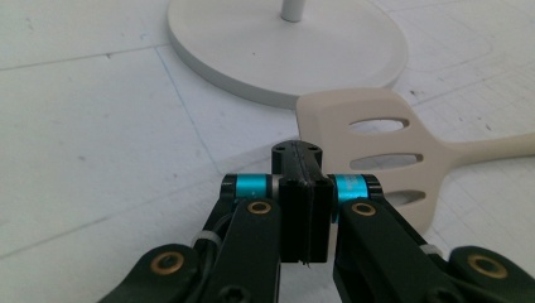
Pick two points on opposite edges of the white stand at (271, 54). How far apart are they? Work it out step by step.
Actual size ~ 18.9 cm
Edge pixels: (178, 54), (406, 54)
Apparent size = 406 - 178 = 228 px
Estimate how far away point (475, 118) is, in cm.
21.0
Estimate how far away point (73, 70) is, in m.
0.18
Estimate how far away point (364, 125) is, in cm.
18.8
